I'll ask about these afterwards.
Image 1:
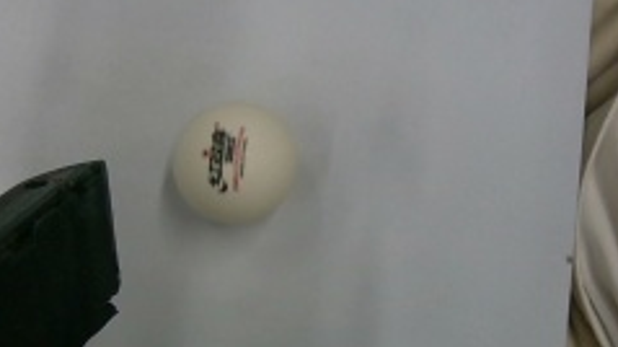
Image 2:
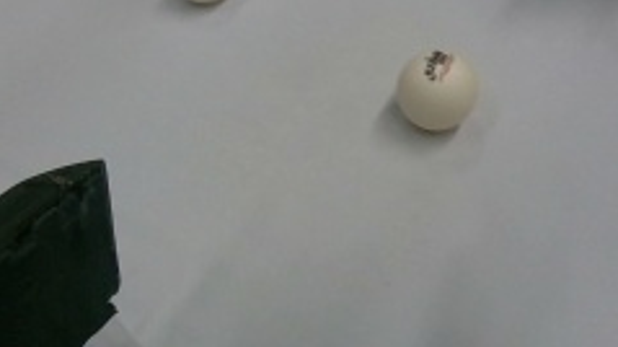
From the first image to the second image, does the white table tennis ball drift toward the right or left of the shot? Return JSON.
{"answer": "right"}
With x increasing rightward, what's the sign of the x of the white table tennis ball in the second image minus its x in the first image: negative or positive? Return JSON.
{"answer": "positive"}
